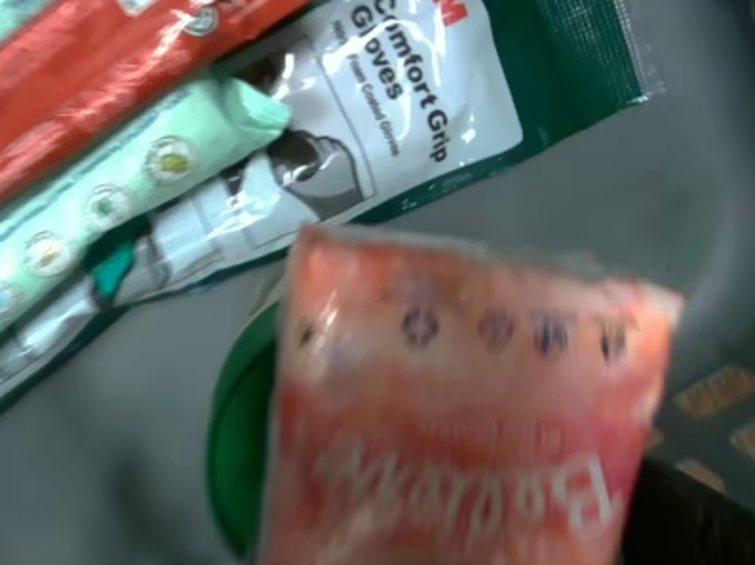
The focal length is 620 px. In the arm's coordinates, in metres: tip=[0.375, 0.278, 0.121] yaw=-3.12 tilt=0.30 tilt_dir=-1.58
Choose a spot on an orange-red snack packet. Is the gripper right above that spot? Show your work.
Orange-red snack packet: at (474, 366)
Going straight down, the gripper lands at: (294, 497)
Gap right in the picture ~ 0.022 m
Gap up in the picture ~ 0.027 m
Picture right, in the arm's axes = (cos(yaw), sin(yaw)) = (cos(-3.12), sin(-3.12)) = (-1.000, -0.022)
Picture up, in the arm's axes = (-sin(yaw), cos(yaw)) = (0.022, -1.000)
Move = gap right * picture right + gap up * picture up = 0.022 * (-1.000, -0.022) + 0.027 * (0.022, -1.000) = (-0.021, -0.027) m
Goal = tip + move = (0.375, 0.278) + (-0.021, -0.027) = (0.354, 0.251) m
Length of the move = sqrt((-0.021)**2 + (-0.027)**2) = 0.034 m
Lined up (within 0.02 m)? 0.034 >= 0.02, so no
